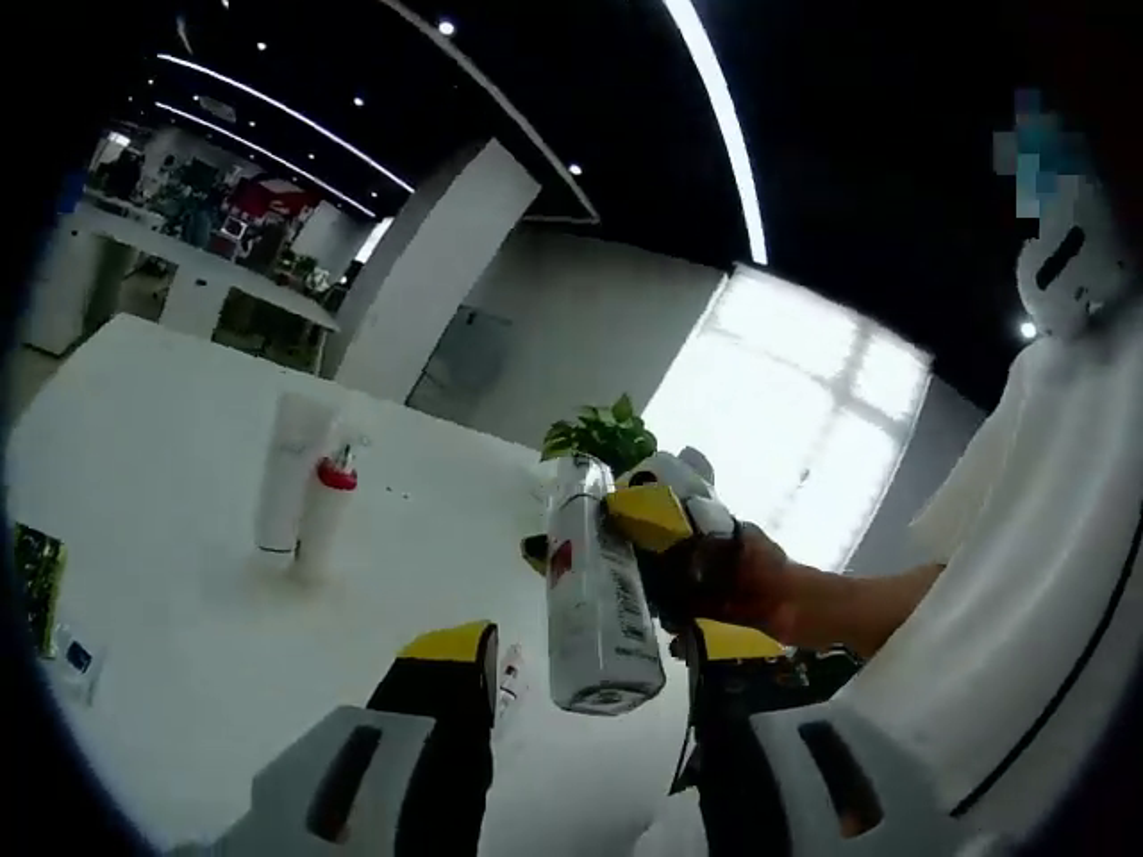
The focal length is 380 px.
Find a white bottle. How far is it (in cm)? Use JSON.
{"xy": [604, 665], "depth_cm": 9.4}
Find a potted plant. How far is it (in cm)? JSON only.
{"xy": [613, 436], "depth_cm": 107.6}
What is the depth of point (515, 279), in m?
3.387
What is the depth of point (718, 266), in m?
2.550
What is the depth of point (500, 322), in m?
3.233
